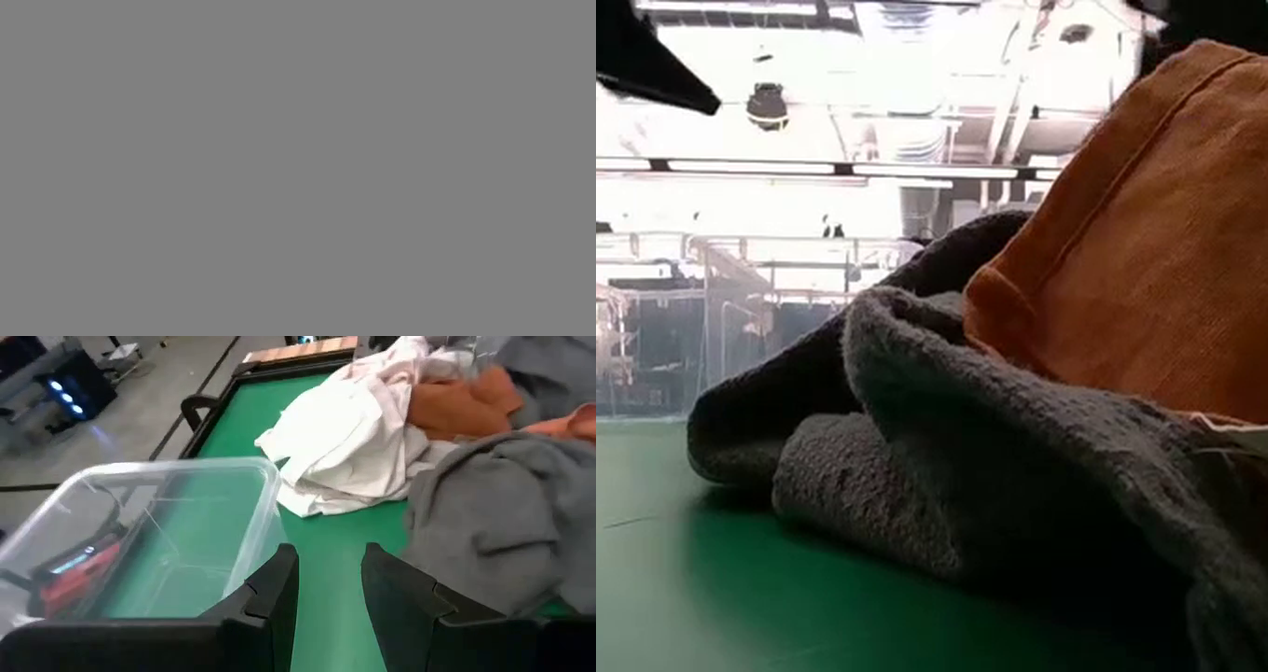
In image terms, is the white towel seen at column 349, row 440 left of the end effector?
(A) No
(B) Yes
(A)
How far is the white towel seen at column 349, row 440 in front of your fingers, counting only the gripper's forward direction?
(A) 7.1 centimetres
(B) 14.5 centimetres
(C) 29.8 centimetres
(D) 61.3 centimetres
(C)
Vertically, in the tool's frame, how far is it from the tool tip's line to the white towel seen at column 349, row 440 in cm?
Up by 0.3 centimetres.
